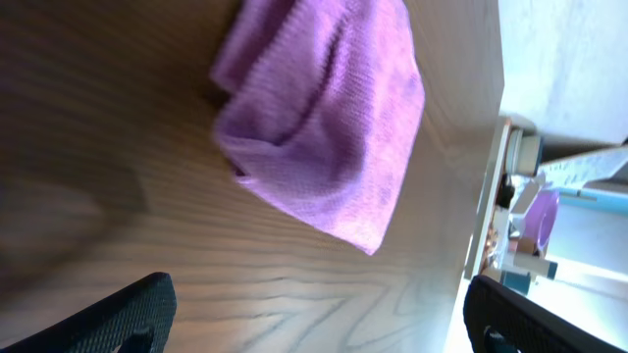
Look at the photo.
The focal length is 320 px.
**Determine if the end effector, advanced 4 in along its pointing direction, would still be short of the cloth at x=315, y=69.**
no

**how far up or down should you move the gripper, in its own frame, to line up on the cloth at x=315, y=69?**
up by 2.2 in

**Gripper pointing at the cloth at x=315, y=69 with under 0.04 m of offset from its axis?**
no

